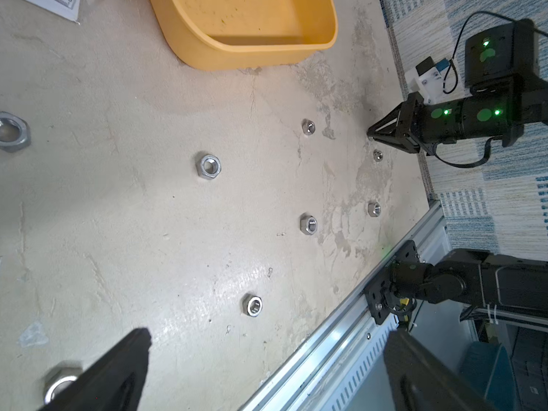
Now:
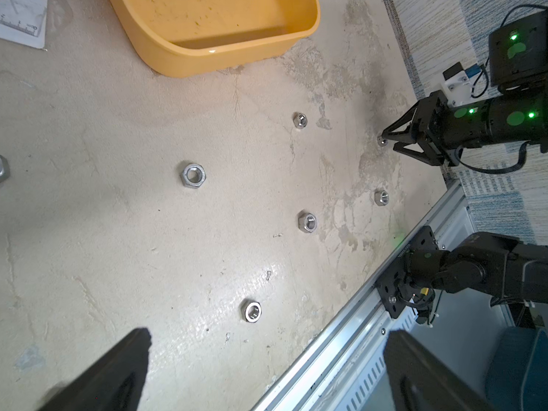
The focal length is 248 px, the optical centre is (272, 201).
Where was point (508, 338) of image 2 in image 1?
[473, 351]
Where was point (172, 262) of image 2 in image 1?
[181, 250]
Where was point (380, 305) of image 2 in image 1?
[366, 311]
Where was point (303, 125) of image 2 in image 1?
[310, 132]
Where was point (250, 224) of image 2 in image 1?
[256, 220]
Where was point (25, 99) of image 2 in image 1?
[52, 68]
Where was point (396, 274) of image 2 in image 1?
[383, 283]
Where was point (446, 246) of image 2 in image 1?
[426, 260]
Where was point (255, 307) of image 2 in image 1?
[257, 302]
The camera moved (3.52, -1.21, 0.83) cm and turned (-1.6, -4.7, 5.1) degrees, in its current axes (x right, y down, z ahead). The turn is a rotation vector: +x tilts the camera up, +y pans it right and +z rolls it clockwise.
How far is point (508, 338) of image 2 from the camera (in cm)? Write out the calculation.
Match in image 1: (473, 351)
Lens distortion: small, but non-square pixels can throw off triangulation
Depth ~ 63.0 cm
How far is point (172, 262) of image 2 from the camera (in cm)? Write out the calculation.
Match in image 1: (181, 250)
Lens distortion: small
With the camera's turn undone = (181, 250) rotated by (1.6, 4.7, -5.1) degrees = (208, 248)
Shift in x = 208 - 172 = 36 px
Pixels from centre = 208 - 272 = -64 px
Depth = (focal length * move right - pixels from centre * move ahead) / shift = (248 * 3.52 - (-64) * 0.83) / 36 = (872.96 - (-53.12)) / 36 = 926.08 / 36 = 25.7 cm
